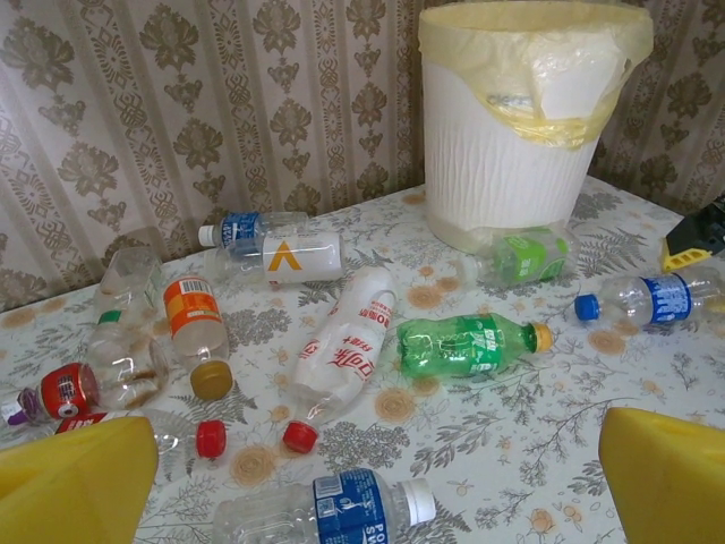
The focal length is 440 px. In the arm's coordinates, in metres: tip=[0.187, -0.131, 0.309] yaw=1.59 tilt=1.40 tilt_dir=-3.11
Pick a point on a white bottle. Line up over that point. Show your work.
White bottle: at (338, 359)
Spot straight below the gripper: below the picture
Gap right in the picture ≈ -0.044 m
Gap up in the picture ≈ 0.260 m
Picture right, in the arm's axes = (cos(yaw), sin(yaw)) = (cos(1.59), sin(1.59)) = (-0.019, 1.000)
Picture up, in the arm's axes = (-sin(yaw), cos(yaw)) = (-1.000, -0.019)
Move = gap right × picture right + gap up × picture up = -0.044 × (-0.019, 1.000) + 0.260 × (-1.000, -0.019) = (-0.259, -0.049) m
New position = tip + move = (0.187, -0.131) + (-0.259, -0.049) = (-0.072, -0.180) m
Length of the move = √((-0.259)² + (-0.049)²) = 0.264 m
Already lined up (within 0.02 m)? 0.264 ≥ 0.02, so no
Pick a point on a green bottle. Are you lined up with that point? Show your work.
Green bottle: at (465, 345)
Spot straight below the gripper: below the picture
Gap right in the picture ≈ 0.085 m
Gap up in the picture ≈ 0.264 m
Picture right, in the arm's axes = (cos(yaw), sin(yaw)) = (cos(1.59), sin(1.59)) = (-0.019, 1.000)
Picture up, in the arm's axes = (-sin(yaw), cos(yaw)) = (-1.000, -0.019)
Move = gap right × picture right + gap up × picture up = 0.085 × (-0.019, 1.000) + 0.264 × (-1.000, -0.019) = (-0.266, 0.080) m
New position = tip + move = (0.187, -0.131) + (-0.266, 0.080) = (-0.079, -0.051) m
Length of the move = √((-0.266)² + 0.080²) = 0.278 m
Lined up (within 0.02 m)? 0.278 ≥ 0.02, so no
